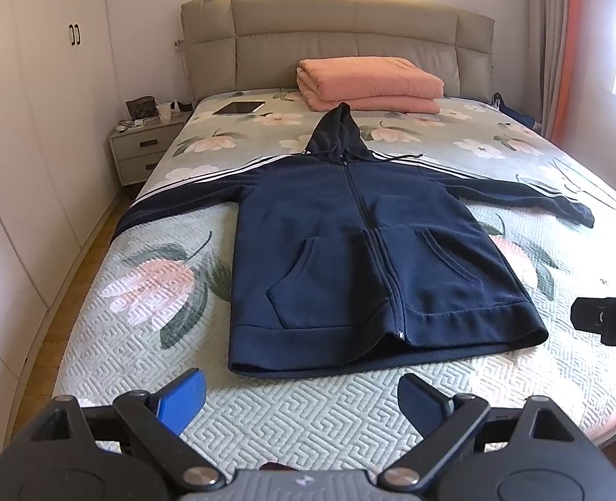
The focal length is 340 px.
**Tell me how far into the scene point (258,309) sits, measured from the camera. Use m. Digits only.**
0.46

**What's the length of the vector from point (57,244) to point (258,309) in m? Digits only.**
1.32

**For the log: distance between point (313,67) and point (315,443) in m? Digits only.**
1.62

